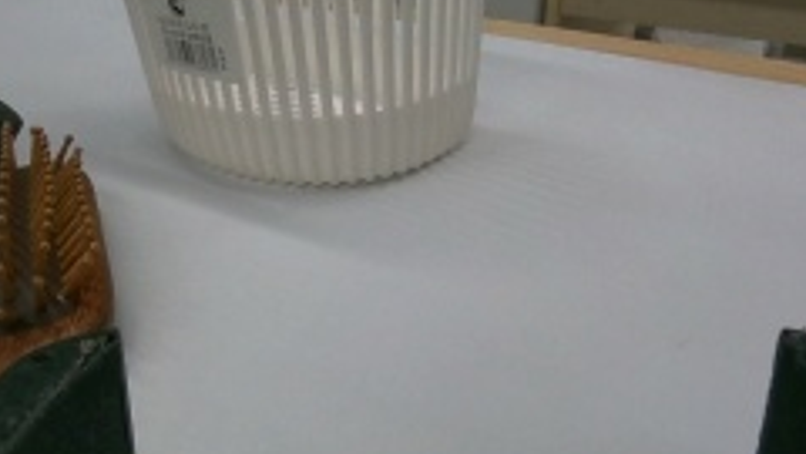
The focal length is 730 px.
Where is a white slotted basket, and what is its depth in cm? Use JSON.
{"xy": [307, 11], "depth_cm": 24.5}
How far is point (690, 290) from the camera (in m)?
0.229
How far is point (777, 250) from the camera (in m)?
0.244
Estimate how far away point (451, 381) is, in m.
0.201
